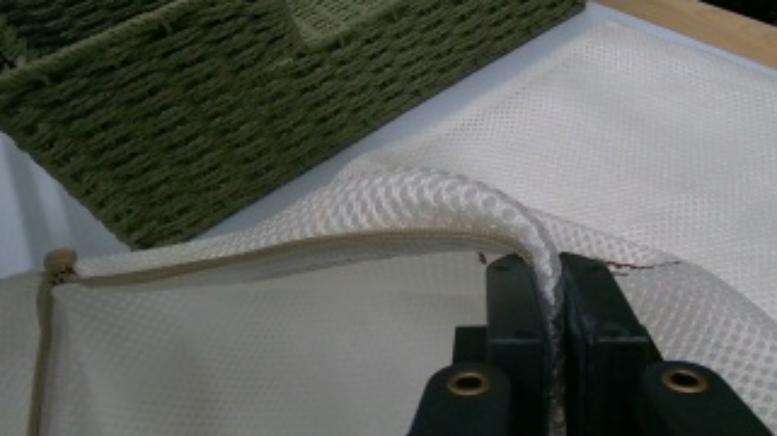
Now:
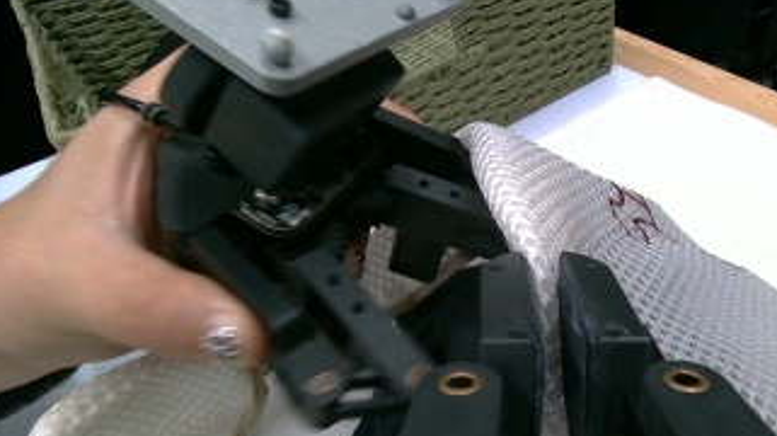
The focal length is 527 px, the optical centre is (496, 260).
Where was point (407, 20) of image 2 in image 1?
out of view
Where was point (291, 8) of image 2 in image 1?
out of view
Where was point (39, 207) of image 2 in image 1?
out of view
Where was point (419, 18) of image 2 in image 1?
out of view
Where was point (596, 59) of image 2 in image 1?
out of view
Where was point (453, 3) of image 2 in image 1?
out of view
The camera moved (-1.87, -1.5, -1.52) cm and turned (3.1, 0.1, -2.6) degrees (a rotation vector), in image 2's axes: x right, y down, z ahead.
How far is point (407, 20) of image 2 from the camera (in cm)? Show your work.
In image 1: out of view, so can't triangulate
Depth ≈ 11.9 cm
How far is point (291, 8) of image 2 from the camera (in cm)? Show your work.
In image 1: out of view, so can't triangulate
Depth ≈ 10.8 cm
